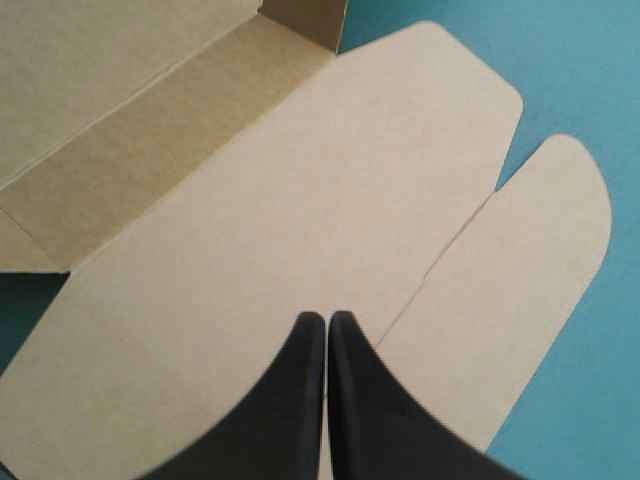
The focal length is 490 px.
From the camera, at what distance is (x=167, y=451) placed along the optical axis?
308mm

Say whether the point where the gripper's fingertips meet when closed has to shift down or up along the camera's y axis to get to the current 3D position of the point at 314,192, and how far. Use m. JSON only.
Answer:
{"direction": "up", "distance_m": 0.052}

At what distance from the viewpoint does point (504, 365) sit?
0.360 metres

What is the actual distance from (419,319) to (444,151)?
152 mm

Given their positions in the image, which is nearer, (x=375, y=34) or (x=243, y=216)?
(x=243, y=216)

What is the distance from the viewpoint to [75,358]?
1.059 ft

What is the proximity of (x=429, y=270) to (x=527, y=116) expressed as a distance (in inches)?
7.37

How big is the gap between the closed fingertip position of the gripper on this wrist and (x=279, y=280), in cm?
24.3

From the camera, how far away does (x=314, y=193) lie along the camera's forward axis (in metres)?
0.397

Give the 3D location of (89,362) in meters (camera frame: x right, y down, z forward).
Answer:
(-0.148, 0.095, 0.323)

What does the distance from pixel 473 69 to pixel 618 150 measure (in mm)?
151

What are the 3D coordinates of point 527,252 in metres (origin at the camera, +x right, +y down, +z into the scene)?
(0.168, 0.029, 0.401)

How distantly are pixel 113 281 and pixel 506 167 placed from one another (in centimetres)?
33.1

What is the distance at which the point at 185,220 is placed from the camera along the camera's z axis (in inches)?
14.64

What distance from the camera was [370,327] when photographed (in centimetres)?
35.8

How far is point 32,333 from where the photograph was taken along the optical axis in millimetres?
325

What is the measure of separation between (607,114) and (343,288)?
314mm

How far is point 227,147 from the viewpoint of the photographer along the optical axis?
40.2 cm

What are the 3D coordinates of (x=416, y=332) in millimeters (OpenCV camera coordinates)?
(71, 85, 362)

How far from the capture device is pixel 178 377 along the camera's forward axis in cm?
32.7

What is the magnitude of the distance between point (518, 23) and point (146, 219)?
410 mm

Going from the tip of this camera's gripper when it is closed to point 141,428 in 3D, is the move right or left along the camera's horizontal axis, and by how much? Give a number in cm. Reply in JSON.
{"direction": "left", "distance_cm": 11.2}

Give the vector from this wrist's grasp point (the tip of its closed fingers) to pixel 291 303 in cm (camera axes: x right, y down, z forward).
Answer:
(-2.1, 3.1, 23.5)

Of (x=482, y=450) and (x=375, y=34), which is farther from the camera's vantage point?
(x=375, y=34)
